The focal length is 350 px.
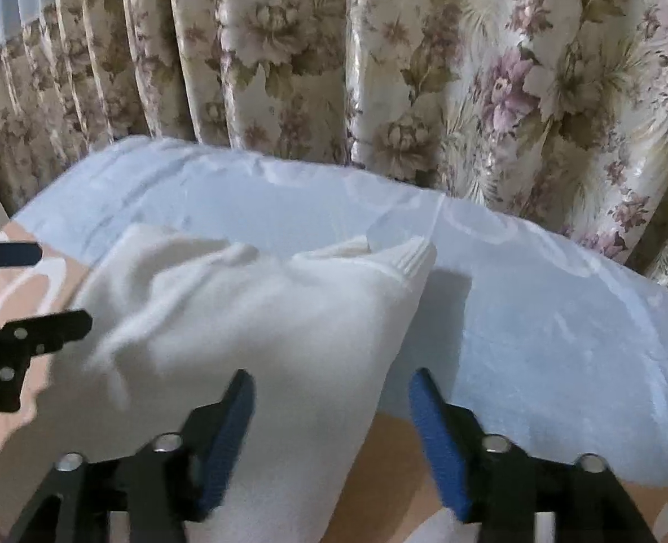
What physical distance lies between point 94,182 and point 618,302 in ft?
2.064

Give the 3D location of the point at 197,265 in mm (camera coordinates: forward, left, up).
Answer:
(216, 89, 5)

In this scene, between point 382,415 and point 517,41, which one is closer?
point 382,415

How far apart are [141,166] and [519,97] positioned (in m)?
0.483

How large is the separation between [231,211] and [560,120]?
1.523ft

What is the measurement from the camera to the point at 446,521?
144 millimetres

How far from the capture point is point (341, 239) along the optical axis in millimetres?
302

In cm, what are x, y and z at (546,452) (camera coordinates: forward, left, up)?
(16.9, -13.7, -11.3)

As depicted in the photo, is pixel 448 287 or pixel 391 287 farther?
pixel 448 287

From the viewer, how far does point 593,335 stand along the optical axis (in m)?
0.229

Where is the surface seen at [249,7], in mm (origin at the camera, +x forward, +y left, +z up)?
(413, 128, 410)

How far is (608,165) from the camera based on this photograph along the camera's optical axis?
1.197 ft

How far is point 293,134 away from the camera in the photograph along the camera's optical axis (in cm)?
62.1

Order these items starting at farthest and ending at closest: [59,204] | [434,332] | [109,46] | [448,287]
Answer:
[109,46]
[59,204]
[448,287]
[434,332]

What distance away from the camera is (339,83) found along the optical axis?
0.565 meters

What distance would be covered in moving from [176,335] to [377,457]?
5.14 inches

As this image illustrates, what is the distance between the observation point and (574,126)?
15.55 inches

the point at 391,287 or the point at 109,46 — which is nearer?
the point at 391,287

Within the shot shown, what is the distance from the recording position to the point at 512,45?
30.4 centimetres

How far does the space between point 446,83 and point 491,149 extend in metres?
0.154

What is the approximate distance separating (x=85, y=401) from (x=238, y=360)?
0.100 m

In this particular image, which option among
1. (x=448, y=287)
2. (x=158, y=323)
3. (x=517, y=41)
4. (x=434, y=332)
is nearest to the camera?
(x=158, y=323)

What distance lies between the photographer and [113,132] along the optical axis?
2.340ft
